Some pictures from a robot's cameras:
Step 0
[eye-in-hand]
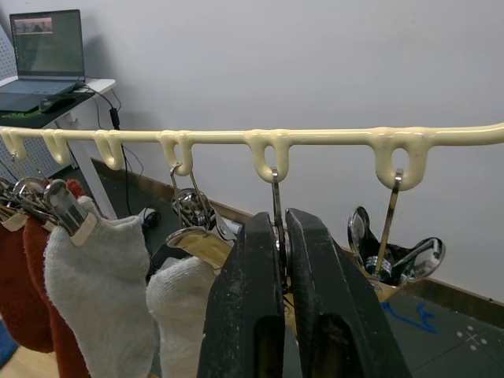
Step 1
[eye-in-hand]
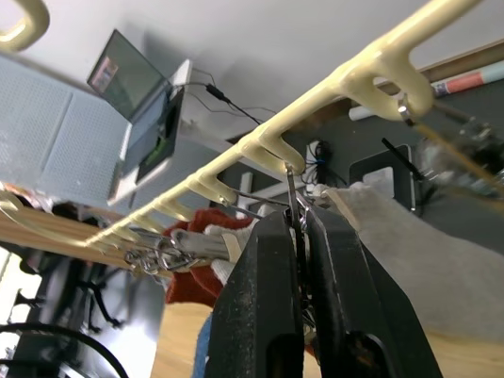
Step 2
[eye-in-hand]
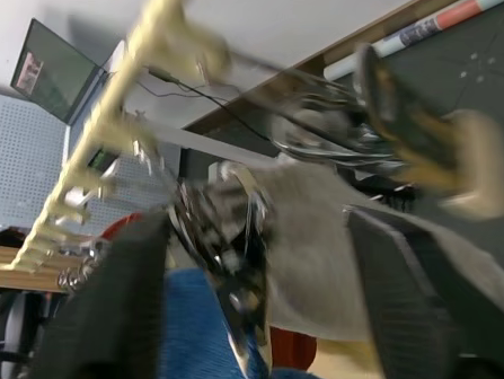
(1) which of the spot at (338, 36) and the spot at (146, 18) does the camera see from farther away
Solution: spot at (338, 36)
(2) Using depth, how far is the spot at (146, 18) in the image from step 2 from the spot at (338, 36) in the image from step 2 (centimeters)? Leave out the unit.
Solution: 119
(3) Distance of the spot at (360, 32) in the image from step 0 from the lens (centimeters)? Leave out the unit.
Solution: 68
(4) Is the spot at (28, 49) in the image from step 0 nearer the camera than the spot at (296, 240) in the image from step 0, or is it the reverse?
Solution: spot at (296, 240) in the image from step 0
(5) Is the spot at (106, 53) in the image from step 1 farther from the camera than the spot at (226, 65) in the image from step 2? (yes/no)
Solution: yes
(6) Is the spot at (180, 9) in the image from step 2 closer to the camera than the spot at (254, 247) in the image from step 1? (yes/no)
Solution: no
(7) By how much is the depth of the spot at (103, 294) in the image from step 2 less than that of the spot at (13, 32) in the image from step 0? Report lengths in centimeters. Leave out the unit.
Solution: 96
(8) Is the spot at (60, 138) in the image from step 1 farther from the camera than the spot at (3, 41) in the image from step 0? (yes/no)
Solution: yes
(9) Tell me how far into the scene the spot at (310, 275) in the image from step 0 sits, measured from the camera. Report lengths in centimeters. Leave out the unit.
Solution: 7
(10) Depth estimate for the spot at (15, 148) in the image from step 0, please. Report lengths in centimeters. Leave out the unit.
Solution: 18
